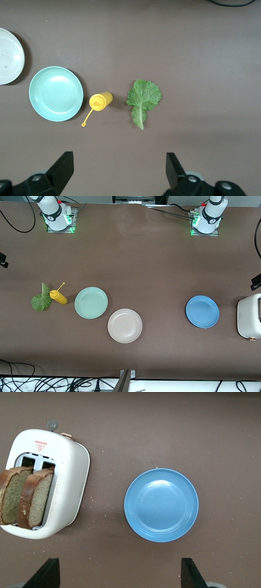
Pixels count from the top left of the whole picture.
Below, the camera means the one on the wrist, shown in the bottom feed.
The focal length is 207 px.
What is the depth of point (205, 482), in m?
0.569
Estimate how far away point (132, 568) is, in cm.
57.5
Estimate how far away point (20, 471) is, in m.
0.374
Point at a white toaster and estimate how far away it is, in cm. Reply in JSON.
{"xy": [71, 474], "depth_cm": 42.3}
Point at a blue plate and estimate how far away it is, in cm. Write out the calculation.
Location: (161, 505)
Edge pixels: (124, 505), (198, 505)
Size in pixels = 198 - 124 = 74 px
True size ~ 19.8 cm
Depth = focal length * true size / size in pixels = 207 * 19.8 / 74 = 55.4 cm
